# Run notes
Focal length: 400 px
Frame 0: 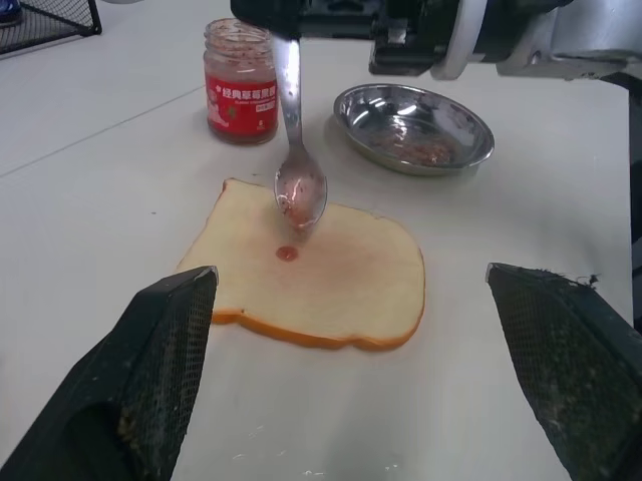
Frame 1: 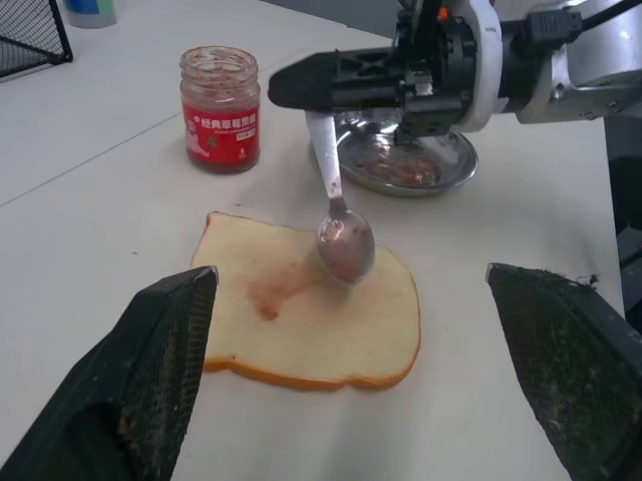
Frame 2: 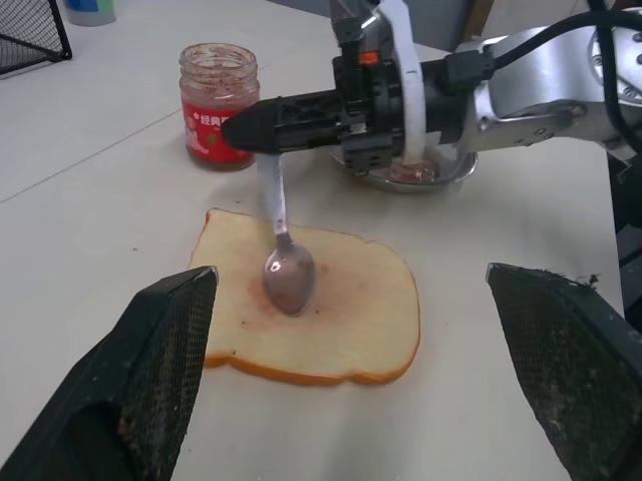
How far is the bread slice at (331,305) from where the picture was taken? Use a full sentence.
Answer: The picture puts the bread slice at (331,305) at a depth of 0.213 m.
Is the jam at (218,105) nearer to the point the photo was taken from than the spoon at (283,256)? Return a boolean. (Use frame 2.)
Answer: False
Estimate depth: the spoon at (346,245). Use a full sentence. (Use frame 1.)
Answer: Looking through the camera, the spoon at (346,245) is about 0.198 m away.
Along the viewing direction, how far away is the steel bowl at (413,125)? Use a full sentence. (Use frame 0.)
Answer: The distance from the camera to the steel bowl at (413,125) is 0.363 m.
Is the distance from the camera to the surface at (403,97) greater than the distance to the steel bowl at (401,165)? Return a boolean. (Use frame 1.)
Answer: False
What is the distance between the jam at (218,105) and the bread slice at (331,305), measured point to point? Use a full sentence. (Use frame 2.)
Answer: The actual distance between the jam at (218,105) and the bread slice at (331,305) is close to 0.161 m.
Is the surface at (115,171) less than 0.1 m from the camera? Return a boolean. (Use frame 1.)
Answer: False
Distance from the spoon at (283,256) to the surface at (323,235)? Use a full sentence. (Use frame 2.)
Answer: The direct distance between the surface at (323,235) and the spoon at (283,256) works out to 0.044 m.
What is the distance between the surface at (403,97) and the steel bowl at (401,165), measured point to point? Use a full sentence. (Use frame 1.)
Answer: The Euclidean distance from the surface at (403,97) to the steel bowl at (401,165) measures 0.136 m.
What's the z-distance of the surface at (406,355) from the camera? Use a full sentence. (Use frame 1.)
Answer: The distance between the camera and the surface at (406,355) comes out to 0.199 m.
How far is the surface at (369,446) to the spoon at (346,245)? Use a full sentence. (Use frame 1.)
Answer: Taking depth into account, the surface at (369,446) and the spoon at (346,245) are 0.092 m apart.
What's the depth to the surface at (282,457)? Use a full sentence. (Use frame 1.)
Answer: The surface at (282,457) sits 0.165 m from the camera.
